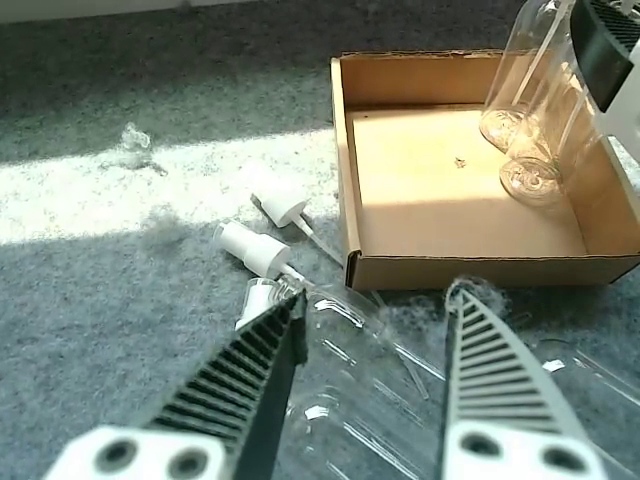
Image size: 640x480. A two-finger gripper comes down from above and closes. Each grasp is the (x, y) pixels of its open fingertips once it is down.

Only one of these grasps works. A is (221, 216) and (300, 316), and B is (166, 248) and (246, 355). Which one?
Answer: A

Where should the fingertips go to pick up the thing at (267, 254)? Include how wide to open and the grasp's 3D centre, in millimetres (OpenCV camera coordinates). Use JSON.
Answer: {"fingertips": [[237, 213], [275, 335]], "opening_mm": 82, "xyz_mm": [-36, 18, 256]}

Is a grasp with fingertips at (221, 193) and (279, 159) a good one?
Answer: No

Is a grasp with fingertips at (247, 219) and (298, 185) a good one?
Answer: Yes

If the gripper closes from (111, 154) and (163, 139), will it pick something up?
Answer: Yes

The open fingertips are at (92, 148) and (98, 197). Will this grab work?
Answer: No

